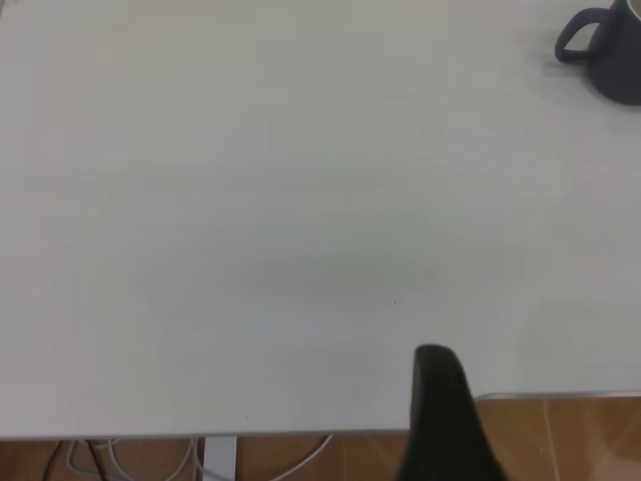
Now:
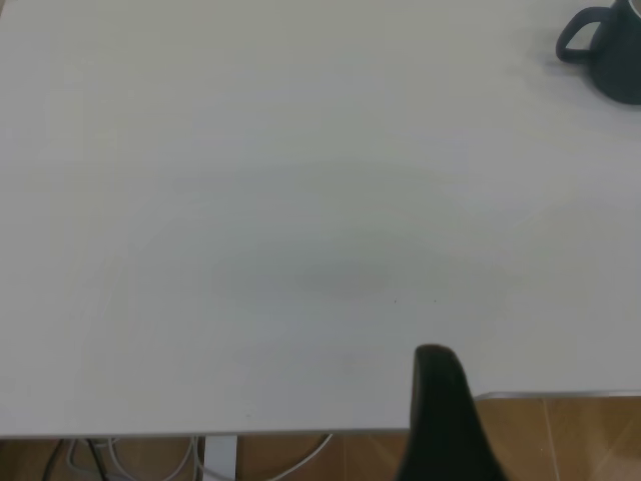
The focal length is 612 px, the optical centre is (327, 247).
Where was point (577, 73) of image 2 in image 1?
[576, 74]
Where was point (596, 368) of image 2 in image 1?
[596, 368]
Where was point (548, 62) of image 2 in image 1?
[547, 63]
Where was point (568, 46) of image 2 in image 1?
[567, 47]
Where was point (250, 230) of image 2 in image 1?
[250, 231]
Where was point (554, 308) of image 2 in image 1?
[554, 308]
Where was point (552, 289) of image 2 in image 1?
[551, 289]
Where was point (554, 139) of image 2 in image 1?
[553, 140]
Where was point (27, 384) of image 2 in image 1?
[27, 385]
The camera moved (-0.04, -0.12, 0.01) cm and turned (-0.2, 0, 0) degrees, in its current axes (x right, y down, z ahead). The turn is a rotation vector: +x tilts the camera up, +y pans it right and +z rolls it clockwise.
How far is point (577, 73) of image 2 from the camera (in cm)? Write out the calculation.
Match in image 1: (576, 74)
Lens distortion: small
Without the rotation = (576, 74) rotated by (0.2, 0, 0) degrees = (576, 72)
Parallax in x = 576 − 577 = -1 px, too small to triangulate
Depth by eye ≈ 59.7 cm
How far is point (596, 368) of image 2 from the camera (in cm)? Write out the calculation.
Match in image 1: (596, 368)
Lens distortion: small
Without the rotation = (596, 368) rotated by (0.2, 0, 0) degrees = (596, 366)
Parallax in y = 366 − 368 = -2 px, too small to triangulate
Depth by eye ≈ 46.7 cm
